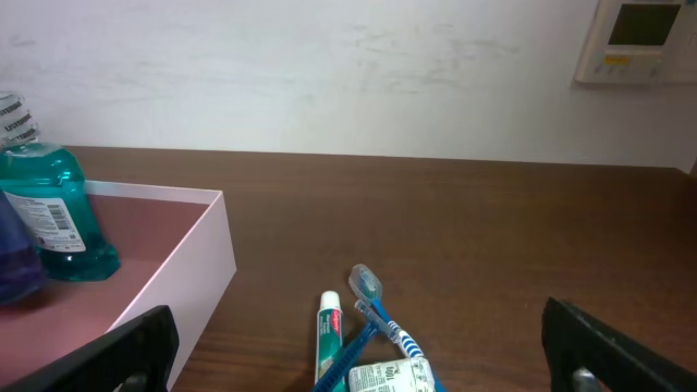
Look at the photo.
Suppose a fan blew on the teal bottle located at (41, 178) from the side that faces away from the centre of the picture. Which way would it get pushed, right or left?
right
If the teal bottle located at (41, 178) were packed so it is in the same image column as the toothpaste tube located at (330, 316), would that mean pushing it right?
yes
